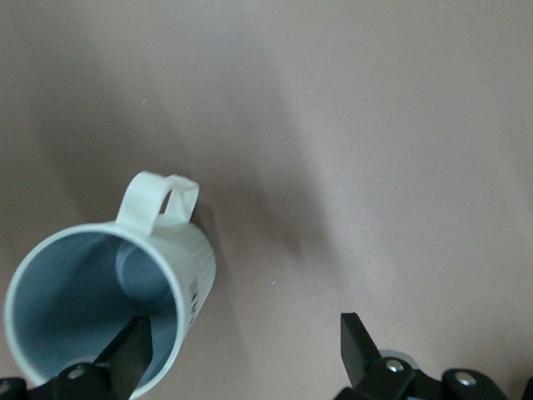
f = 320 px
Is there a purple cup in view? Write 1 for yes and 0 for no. 0
